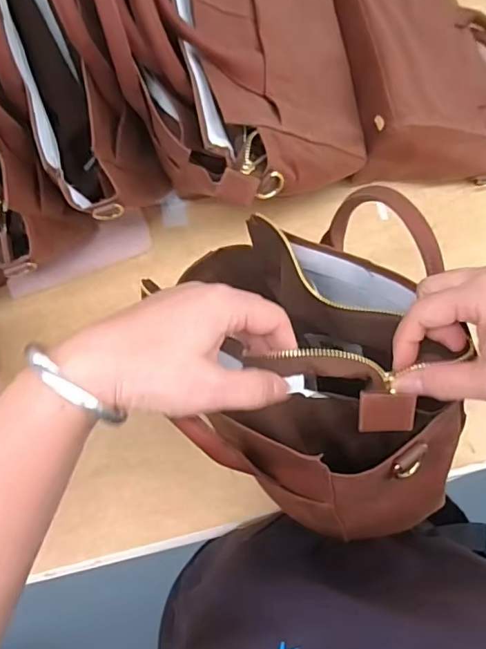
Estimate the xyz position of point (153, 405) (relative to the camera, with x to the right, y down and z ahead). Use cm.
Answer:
(-4.3, 4.0, 24.5)

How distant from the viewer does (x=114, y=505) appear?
56.3 cm

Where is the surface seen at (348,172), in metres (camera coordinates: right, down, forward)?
(0.118, -0.165, 0.567)

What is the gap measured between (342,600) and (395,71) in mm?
522

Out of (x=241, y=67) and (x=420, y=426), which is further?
(x=241, y=67)

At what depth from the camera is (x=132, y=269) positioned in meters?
0.643

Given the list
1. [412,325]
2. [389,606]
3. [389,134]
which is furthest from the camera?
[389,134]

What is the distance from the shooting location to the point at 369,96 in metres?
0.562

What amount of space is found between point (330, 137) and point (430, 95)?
0.131 metres

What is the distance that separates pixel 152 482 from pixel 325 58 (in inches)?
19.70

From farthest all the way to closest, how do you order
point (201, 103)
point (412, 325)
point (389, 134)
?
point (389, 134) → point (201, 103) → point (412, 325)

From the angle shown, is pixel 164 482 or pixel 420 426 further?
pixel 164 482

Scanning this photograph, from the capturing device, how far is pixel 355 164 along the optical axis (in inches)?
22.48

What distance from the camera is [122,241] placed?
2.126ft

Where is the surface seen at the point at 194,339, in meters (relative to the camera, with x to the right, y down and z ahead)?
(-0.023, 0.008, 0.250)

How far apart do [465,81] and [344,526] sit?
21.30 inches

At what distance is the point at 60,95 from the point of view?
521 mm

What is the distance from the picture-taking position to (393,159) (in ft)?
1.845

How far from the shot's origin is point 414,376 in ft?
0.939

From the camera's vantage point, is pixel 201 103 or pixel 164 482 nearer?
pixel 201 103

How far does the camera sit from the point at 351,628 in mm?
219

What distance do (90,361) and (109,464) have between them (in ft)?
1.229

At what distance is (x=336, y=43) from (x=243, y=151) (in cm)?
21.2
